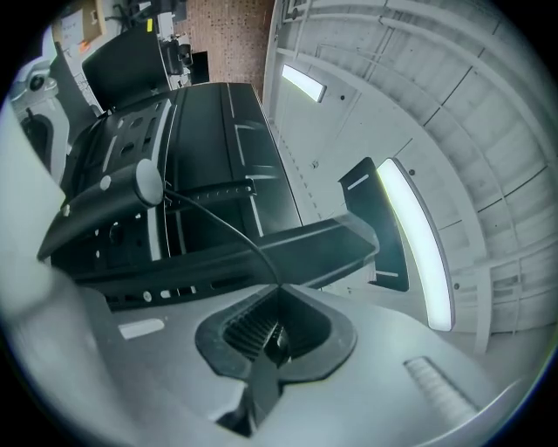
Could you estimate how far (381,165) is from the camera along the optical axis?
698mm

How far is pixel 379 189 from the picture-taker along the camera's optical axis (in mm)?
206

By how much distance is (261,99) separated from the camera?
2419 mm

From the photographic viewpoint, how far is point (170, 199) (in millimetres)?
173

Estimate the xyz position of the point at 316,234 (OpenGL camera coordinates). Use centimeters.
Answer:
(4.2, -1.6, -15.3)

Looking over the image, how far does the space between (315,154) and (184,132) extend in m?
2.082

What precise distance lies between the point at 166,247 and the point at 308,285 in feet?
0.579

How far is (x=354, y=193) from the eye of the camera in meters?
0.272

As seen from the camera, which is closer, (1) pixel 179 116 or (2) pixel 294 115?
(1) pixel 179 116

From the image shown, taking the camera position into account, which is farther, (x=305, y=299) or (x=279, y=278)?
(x=279, y=278)

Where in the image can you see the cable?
[233, 229]

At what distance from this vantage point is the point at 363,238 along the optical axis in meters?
0.159

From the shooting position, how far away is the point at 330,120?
1417 millimetres

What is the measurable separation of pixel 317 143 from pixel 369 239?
82.87 inches

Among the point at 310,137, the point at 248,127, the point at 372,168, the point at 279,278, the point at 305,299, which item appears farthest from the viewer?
the point at 310,137

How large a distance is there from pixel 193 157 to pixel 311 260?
0.297 m

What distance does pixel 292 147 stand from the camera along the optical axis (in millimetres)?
2561

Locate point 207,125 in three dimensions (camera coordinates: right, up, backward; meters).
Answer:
(-0.186, 0.240, -0.259)
